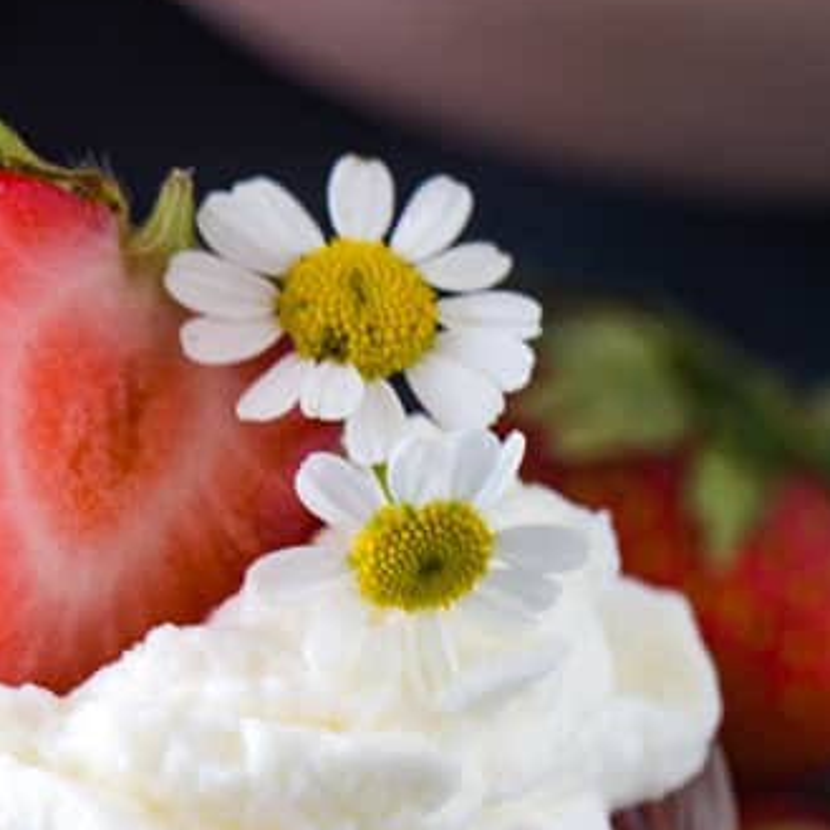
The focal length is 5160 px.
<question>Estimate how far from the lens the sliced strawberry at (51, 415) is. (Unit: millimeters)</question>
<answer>Approximately 272 millimeters.</answer>
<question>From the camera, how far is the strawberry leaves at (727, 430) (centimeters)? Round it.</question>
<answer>Approximately 37 centimeters.</answer>
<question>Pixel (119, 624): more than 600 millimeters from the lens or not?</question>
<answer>No.</answer>
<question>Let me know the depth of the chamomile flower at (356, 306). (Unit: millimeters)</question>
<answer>Approximately 265 millimeters.</answer>
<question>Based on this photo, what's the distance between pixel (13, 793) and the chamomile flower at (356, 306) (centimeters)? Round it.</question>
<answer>Approximately 3 centimeters.</answer>
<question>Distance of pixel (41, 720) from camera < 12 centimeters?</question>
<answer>No.</answer>
